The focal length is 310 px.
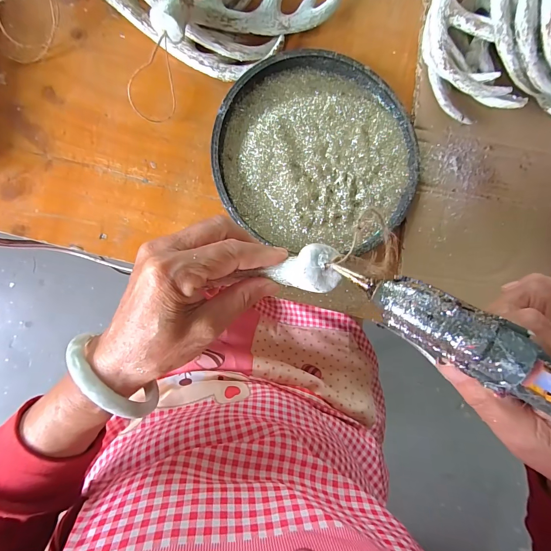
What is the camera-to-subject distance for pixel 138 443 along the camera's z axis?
11.76 inches

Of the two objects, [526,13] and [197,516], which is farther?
[526,13]

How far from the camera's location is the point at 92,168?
0.333 meters

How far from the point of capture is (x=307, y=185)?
0.357 metres

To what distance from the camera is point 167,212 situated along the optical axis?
34.3cm

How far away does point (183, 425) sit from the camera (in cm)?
29.9

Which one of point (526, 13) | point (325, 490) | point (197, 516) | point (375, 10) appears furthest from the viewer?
point (375, 10)

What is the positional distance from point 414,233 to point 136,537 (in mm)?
366

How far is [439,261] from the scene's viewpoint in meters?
0.369

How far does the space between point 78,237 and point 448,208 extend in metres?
0.418

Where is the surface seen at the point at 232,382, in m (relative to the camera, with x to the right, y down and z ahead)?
(-0.051, 0.125, 0.366)

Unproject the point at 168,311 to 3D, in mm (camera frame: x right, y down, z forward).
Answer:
(-60, 20, 174)

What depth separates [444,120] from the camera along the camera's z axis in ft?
1.254

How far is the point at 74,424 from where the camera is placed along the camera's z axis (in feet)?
0.623

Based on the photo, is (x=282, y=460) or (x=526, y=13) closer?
(x=282, y=460)

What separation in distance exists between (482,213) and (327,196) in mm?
192

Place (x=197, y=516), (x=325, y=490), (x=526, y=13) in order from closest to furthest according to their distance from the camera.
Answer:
(x=197, y=516) → (x=325, y=490) → (x=526, y=13)

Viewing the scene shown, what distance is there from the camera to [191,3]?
11.77 inches

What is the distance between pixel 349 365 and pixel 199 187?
0.307 meters

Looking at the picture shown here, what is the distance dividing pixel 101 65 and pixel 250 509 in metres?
0.442

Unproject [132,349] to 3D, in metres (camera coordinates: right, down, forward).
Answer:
(-0.083, 0.043, 0.181)

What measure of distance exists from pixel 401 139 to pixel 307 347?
0.965 ft

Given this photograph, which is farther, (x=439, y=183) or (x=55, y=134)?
(x=439, y=183)
